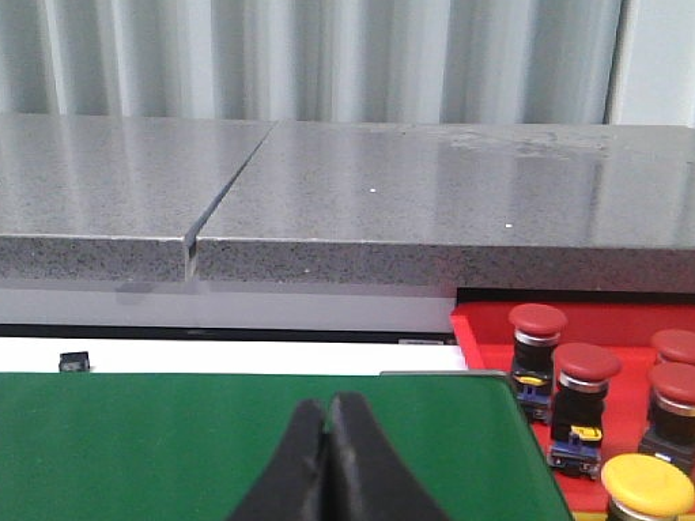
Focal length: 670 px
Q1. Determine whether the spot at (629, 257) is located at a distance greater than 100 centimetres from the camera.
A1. No.

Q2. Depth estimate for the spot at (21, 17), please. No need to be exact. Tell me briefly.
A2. Roughly 108 centimetres from the viewpoint.

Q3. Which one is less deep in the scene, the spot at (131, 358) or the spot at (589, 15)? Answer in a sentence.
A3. The spot at (131, 358) is closer.

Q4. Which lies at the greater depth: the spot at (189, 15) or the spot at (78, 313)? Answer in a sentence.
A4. That's the spot at (189, 15).

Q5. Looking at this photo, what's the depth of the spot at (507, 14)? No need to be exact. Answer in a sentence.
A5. It's 107 centimetres away.

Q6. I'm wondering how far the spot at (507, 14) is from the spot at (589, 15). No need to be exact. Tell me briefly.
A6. ~13 centimetres

